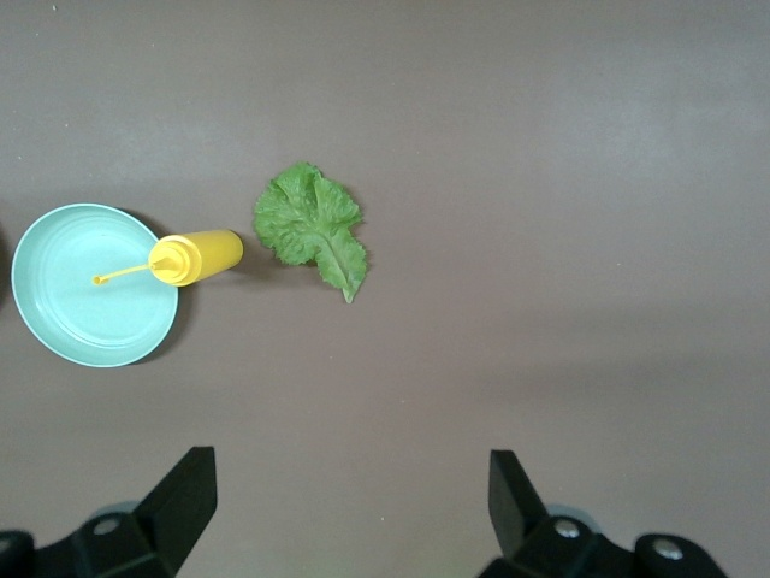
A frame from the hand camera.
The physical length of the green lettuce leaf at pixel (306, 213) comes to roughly 5.7 inches.
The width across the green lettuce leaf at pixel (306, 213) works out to 4.0 inches.
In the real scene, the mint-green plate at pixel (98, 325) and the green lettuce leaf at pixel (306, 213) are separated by 11.8 inches, point to point.
